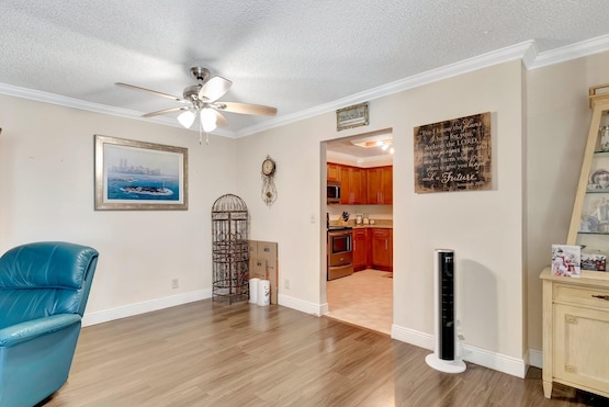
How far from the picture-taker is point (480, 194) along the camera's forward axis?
2.65 m

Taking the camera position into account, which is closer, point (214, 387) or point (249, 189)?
point (214, 387)

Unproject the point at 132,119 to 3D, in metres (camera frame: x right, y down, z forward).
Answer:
(-2.23, -1.09, 3.95)

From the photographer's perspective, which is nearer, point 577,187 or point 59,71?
point 577,187

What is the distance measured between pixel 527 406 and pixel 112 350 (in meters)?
3.43

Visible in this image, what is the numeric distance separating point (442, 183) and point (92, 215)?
3.90 m

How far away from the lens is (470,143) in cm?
270

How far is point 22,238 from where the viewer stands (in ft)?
10.3

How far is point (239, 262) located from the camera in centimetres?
473

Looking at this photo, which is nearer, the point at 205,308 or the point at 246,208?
the point at 205,308

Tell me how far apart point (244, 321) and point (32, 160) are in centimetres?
289

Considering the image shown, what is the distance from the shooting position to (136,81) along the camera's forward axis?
3.00 meters

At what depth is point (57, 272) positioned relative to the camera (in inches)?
89.9

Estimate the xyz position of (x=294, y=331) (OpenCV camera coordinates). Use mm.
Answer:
(-112, 1410, 3320)

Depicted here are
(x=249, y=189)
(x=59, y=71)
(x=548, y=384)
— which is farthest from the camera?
(x=249, y=189)

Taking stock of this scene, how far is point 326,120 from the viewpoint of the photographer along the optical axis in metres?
3.84

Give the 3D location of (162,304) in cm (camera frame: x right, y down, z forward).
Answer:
(-194, 138, 411)

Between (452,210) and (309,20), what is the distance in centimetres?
197

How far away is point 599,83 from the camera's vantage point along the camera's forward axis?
2391 mm

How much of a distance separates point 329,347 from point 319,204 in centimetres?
169

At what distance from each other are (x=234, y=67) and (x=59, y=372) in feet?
8.98

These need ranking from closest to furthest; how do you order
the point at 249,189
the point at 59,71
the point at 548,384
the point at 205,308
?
the point at 548,384
the point at 59,71
the point at 205,308
the point at 249,189

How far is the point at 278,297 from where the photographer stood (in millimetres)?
4339
